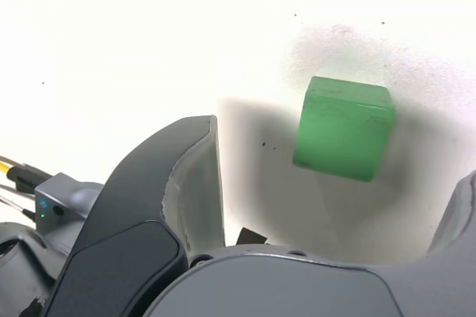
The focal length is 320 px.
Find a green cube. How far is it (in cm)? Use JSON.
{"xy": [343, 130], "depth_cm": 14.9}
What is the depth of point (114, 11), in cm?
21.0
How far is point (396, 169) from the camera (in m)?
0.188
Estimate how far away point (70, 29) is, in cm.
22.6
